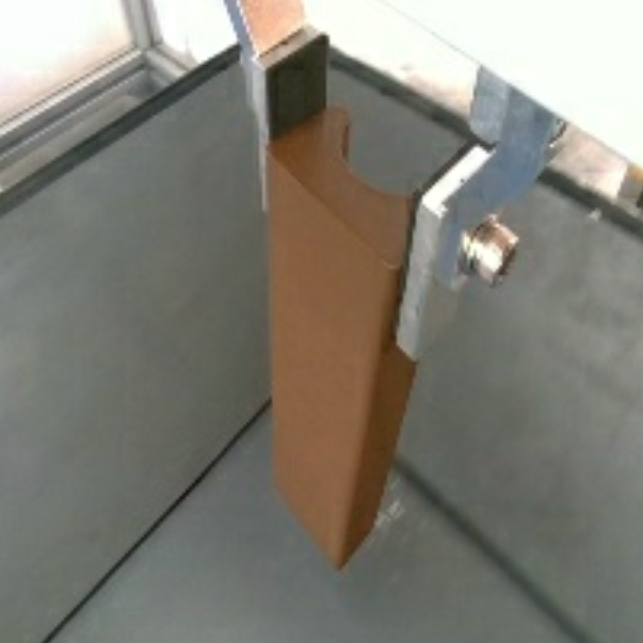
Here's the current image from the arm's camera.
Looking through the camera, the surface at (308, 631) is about 0.36 m away.
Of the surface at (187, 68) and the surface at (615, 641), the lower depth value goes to the surface at (615, 641).
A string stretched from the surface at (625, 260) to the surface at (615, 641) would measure 0.20 m.
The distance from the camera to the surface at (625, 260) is 0.35 m.
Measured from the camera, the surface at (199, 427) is 0.42 m away.
